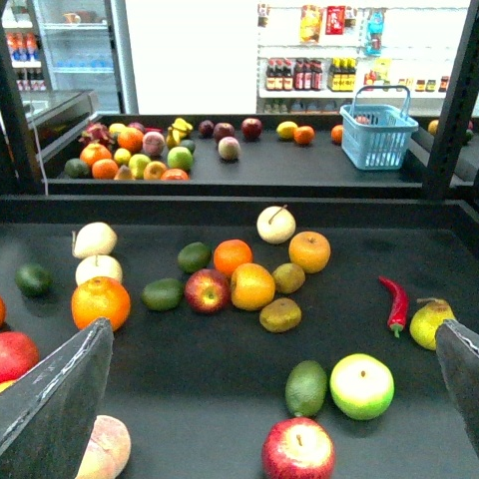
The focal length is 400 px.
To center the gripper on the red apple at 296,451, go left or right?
right
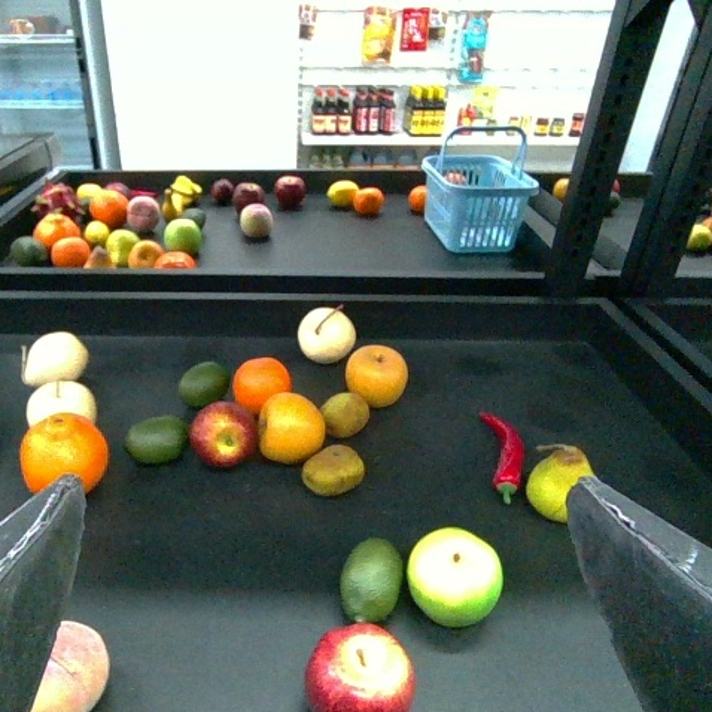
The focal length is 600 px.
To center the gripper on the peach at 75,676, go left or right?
left
